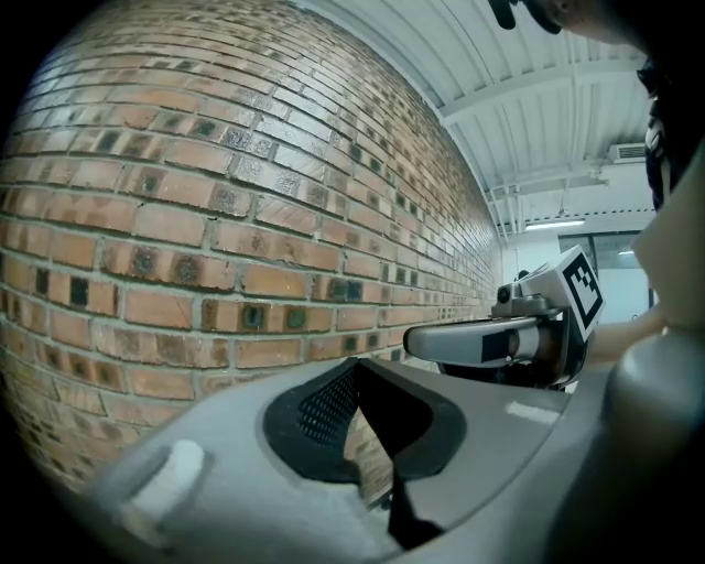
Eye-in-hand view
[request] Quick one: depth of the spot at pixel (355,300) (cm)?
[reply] Approximately 37.0 centimeters
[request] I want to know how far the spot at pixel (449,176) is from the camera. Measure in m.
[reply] Approximately 0.835 meters
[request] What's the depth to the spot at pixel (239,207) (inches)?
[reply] Approximately 8.8 inches
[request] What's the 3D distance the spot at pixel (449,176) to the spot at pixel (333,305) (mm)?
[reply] Approximately 1046 millimeters
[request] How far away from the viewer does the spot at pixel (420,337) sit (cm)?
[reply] Approximately 11.5 centimeters
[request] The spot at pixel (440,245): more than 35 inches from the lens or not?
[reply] No
